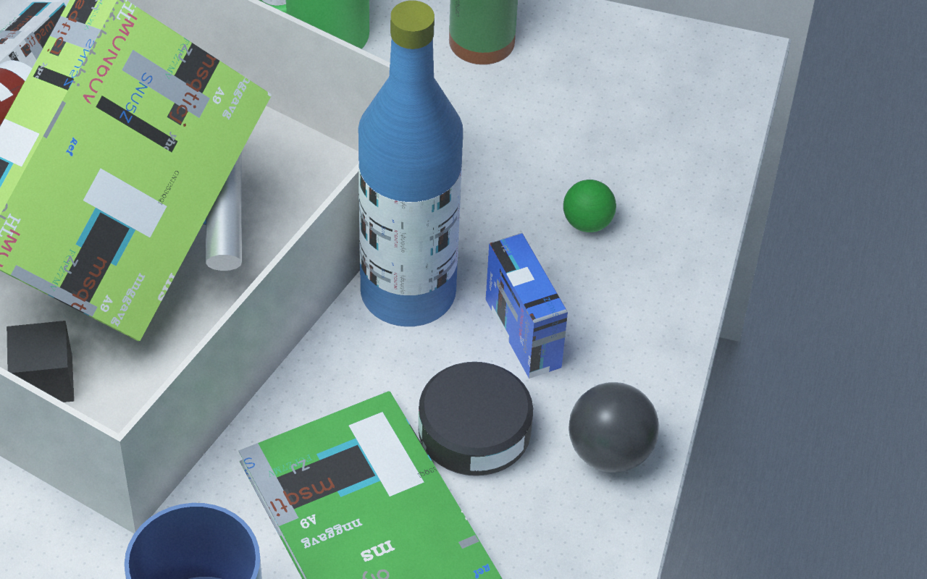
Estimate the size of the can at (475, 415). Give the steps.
Real span ≈ 8.7 cm
Edges: (475, 362), (475, 475)
Span in pixels = 475 - 362 = 113 px
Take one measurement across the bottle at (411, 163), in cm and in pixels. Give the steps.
Real span ≈ 7.4 cm
Edges: (358, 163), (461, 163)
Span in pixels = 461 - 358 = 103 px
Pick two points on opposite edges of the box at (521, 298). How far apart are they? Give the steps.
Real span ≈ 11.1 cm
Edges: (491, 242), (560, 368)
Span in pixels = sqrt((560 - 491)^2 + (368 - 242)^2) = 144 px
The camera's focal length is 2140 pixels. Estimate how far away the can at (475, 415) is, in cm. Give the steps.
Distance from the camera = focal length * real span / span in pixels = 2140 * 8.7 / 113 = 164.8 cm
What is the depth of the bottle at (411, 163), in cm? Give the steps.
Distance from the camera = focal length * real span / span in pixels = 2140 * 7.4 / 103 = 153.7 cm
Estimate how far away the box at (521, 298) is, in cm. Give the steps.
Distance from the camera = focal length * real span / span in pixels = 2140 * 11.1 / 144 = 165.0 cm
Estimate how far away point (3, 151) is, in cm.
153.6
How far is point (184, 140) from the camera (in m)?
1.583
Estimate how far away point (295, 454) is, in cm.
157.8
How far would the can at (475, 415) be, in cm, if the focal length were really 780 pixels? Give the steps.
Distance from the camera = focal length * real span / span in pixels = 780 * 8.7 / 113 = 60.1 cm
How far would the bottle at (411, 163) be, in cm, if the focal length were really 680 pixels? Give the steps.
Distance from the camera = focal length * real span / span in pixels = 680 * 7.4 / 103 = 48.9 cm
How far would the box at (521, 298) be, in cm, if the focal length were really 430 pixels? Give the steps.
Distance from the camera = focal length * real span / span in pixels = 430 * 11.1 / 144 = 33.1 cm
